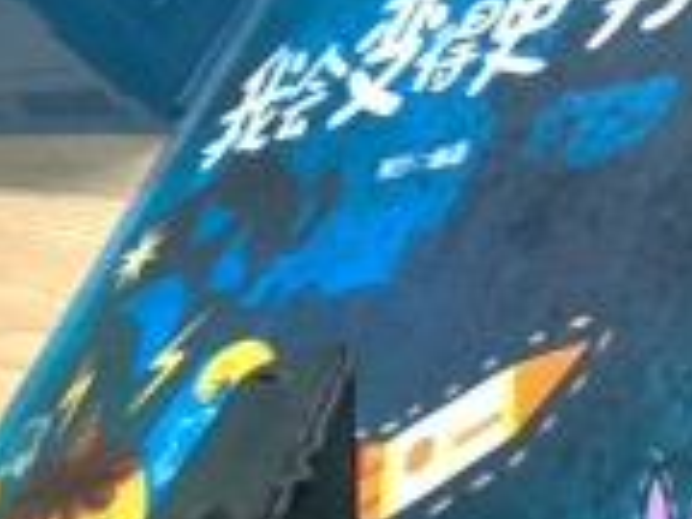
If I drew a straight line from the spot at (579,189) to the spot at (478,185), how long would it be (cm)? 2.8 cm
What is the distance between the spot at (209,84) and the spot at (285,386), measured point to point (cm)? 20.0 cm
Identify the one closer to the camera: the spot at (579,189) or the spot at (458,218). the spot at (579,189)
What's the depth of the spot at (468,31) in this frame (cm)? 19.9 cm
how far away is the spot at (468,31) from the spot at (430,194)
Measure in cm. 4.3 cm
What's the range from the camera to the spot at (285,386) (cm)? 9.5 cm
How much distance separates the camera from the spot at (430,194) (cm)? 17.2 cm
Does the camera see the spot at (209,84) from a shorter distance than the spot at (478,185)? Yes or no? no
